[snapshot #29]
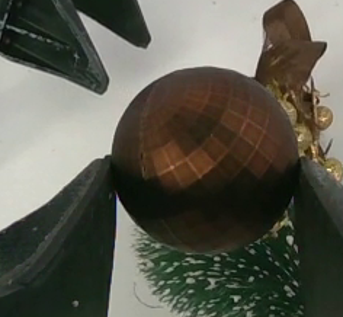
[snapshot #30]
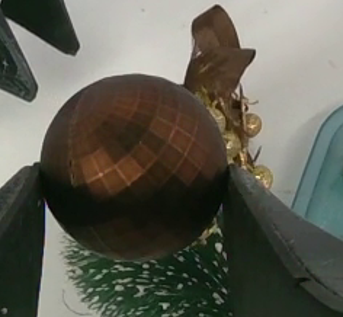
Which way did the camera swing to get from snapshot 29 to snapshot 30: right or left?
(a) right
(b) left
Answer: a
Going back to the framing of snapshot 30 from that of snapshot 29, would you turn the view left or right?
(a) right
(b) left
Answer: a
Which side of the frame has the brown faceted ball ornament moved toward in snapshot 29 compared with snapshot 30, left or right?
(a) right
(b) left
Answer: a
